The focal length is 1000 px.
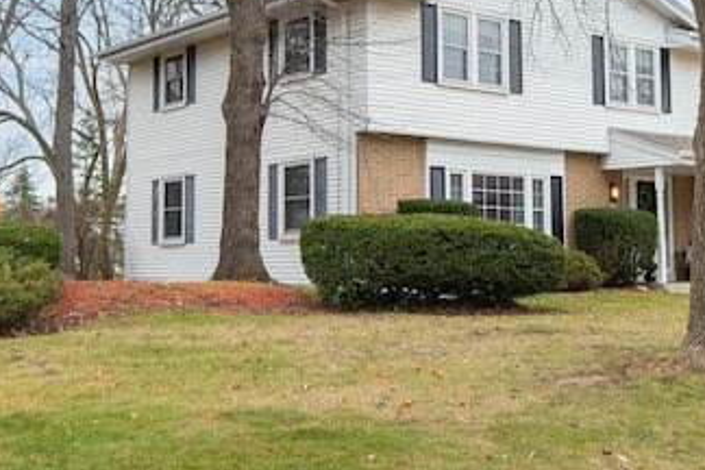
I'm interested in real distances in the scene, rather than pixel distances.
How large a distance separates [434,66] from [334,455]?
12.1 meters

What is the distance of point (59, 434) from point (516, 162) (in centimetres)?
1331

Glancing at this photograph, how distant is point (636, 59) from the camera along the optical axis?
19646 millimetres

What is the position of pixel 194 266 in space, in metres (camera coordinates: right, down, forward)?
(-3.00, 0.59, 19.26)

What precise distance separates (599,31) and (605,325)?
32.4 ft

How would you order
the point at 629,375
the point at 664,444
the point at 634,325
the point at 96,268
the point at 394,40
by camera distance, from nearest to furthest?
the point at 664,444 → the point at 629,375 → the point at 634,325 → the point at 394,40 → the point at 96,268

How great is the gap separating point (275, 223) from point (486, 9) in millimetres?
5199

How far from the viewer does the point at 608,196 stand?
19110 mm

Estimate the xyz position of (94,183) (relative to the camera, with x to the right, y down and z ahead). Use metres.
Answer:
(-8.08, -1.62, 31.57)

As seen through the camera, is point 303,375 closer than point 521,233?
Yes

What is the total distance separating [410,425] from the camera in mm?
5572

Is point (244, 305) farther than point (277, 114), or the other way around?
point (277, 114)

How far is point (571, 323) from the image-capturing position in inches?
424

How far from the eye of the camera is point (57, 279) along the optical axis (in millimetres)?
9987

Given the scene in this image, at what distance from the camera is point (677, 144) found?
735 inches

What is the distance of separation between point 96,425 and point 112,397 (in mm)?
772

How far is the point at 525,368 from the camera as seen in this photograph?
7248 mm

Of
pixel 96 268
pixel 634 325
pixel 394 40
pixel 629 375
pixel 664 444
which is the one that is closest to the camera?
pixel 664 444

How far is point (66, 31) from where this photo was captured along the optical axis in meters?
17.3

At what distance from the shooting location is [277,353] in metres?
7.90

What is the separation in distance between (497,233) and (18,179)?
27.8m

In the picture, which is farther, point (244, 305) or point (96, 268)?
point (96, 268)

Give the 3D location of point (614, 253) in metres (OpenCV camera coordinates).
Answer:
(4.60, 0.32, 17.53)
